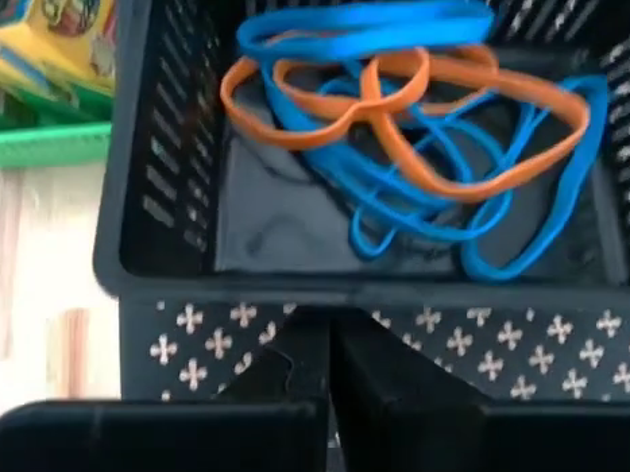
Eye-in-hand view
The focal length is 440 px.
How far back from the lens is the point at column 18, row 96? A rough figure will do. About 236 mm
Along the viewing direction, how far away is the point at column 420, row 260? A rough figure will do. About 142 mm
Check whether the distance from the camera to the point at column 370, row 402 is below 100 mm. Yes
